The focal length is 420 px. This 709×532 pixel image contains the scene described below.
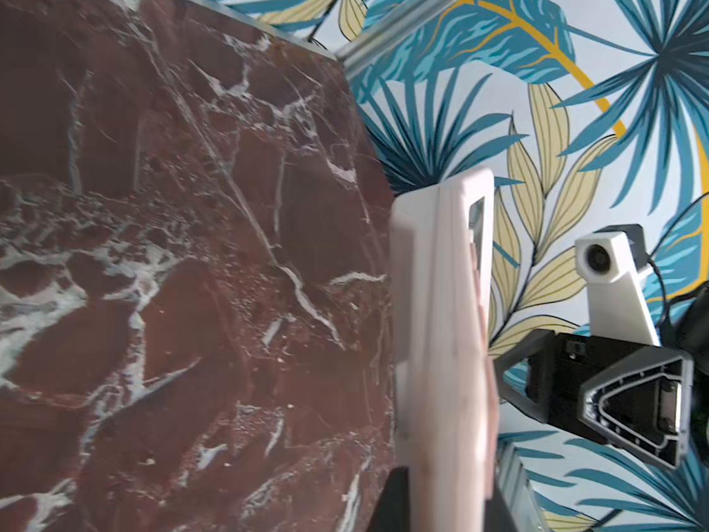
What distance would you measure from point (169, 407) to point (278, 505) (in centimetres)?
11.8

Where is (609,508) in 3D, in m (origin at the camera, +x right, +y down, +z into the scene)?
(0.453, 0.406, 0.700)

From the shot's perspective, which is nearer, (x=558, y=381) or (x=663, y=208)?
(x=558, y=381)

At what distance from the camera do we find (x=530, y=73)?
634mm

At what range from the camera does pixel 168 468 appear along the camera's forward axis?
32.1cm

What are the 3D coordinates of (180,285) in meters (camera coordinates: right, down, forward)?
(-0.133, 0.013, 0.374)

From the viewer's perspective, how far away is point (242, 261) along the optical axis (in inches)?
16.87

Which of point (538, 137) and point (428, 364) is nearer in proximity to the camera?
point (428, 364)

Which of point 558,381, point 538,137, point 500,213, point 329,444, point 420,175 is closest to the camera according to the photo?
point 558,381

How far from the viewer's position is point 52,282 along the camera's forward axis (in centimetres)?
30.9

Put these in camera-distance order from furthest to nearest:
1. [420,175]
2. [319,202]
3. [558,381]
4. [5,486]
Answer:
[420,175], [319,202], [558,381], [5,486]

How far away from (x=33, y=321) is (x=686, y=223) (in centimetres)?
73.0

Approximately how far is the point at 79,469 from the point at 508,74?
68.3cm

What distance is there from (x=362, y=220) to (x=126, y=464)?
1.296 ft

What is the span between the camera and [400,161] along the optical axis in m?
0.785

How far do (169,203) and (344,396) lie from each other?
24.5cm

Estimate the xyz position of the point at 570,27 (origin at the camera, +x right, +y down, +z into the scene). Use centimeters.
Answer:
(33.5, -34.8, 59.1)

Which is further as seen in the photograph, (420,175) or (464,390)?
(420,175)

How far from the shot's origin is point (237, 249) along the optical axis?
431 mm

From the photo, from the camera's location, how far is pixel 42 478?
0.273 meters

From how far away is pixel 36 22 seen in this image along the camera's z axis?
357 mm

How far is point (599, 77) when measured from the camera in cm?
58.0
